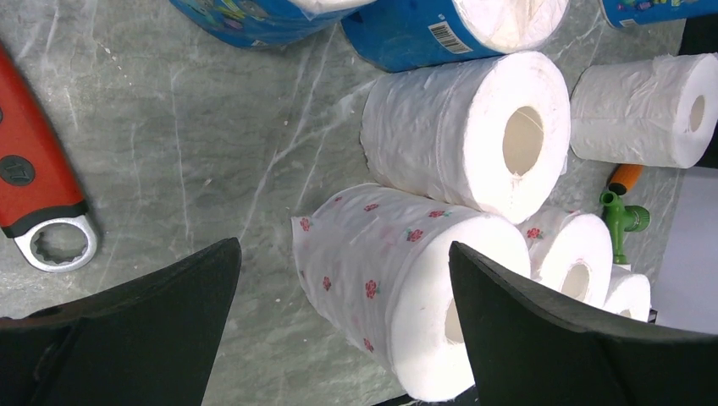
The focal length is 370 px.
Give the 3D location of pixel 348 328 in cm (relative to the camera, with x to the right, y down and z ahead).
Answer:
(-0.6, 7.4, 21.9)

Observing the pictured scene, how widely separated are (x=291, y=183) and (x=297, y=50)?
0.087 m

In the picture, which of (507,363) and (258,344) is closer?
(507,363)

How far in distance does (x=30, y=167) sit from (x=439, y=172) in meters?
0.204

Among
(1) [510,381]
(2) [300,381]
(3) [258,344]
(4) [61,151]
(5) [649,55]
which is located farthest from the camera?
(5) [649,55]

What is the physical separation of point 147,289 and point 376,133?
0.633ft

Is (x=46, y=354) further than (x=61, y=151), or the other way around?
(x=61, y=151)

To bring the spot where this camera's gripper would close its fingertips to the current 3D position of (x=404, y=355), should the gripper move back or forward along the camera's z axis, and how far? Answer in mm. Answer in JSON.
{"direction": "forward", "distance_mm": 30}

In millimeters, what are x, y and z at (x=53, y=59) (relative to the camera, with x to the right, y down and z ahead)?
(-147, -71, 175)

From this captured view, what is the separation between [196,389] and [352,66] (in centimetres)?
22.0

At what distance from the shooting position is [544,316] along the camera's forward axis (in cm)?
7.5

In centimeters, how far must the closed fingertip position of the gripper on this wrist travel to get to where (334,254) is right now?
7.4

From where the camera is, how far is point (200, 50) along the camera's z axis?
20.7 centimetres

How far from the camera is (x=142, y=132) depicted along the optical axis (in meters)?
0.200

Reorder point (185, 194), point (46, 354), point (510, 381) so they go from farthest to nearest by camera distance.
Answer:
point (185, 194)
point (510, 381)
point (46, 354)

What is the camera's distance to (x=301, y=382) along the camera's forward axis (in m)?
0.290

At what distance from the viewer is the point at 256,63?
0.738 feet

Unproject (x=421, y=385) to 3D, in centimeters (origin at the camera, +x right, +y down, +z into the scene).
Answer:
(3.3, 9.4, 18.9)

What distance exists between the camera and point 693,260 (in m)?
0.657

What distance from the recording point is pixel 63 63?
0.177m

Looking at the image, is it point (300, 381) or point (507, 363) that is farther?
point (300, 381)

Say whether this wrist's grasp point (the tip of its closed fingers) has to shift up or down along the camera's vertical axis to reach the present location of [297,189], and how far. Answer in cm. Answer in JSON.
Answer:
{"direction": "up", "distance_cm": 2.9}

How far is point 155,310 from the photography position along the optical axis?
0.087 meters

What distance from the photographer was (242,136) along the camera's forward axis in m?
0.229

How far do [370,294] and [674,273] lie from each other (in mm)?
772

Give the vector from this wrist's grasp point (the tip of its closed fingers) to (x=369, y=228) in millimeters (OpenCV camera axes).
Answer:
(13, -4, 61)

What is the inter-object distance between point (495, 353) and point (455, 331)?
0.343ft
